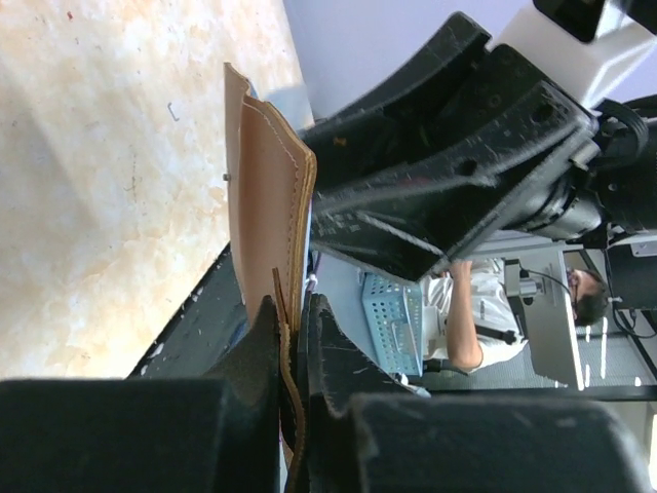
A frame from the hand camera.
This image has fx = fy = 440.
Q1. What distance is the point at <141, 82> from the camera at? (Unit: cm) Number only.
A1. 30.6

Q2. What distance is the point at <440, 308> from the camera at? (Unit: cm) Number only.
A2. 147.4

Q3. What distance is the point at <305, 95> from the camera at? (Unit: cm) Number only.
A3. 71.3

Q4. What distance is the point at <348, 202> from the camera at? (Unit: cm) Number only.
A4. 18.0

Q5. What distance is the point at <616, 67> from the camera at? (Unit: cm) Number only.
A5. 18.3

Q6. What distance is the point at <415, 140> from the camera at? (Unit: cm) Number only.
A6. 22.6

